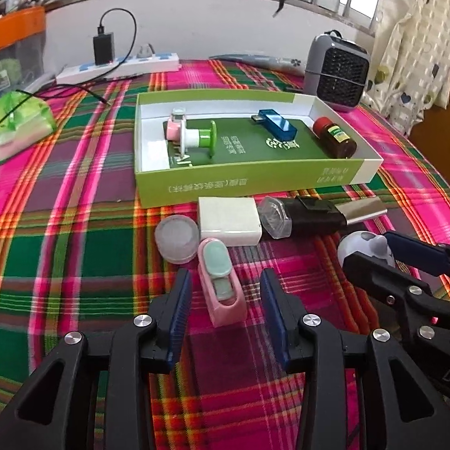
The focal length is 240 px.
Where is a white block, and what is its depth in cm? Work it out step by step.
Pixel: (229, 220)
Edge pixels: (199, 222), (260, 222)
Span in the image = 260 - 199 = 61 px
Physical span ≈ 3.9 cm
Distance from the camera = focal length × physical span / span in the image = 240 × 3.9 / 61 = 15.3 cm
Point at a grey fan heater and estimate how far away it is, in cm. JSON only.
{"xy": [337, 72], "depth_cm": 30.0}
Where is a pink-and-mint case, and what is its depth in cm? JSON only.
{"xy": [221, 283], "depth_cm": 12.2}
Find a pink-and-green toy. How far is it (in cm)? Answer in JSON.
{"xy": [192, 135], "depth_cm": 19.7}
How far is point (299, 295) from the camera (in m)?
0.142
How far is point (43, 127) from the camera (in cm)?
21.0
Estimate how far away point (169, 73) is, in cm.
38.3
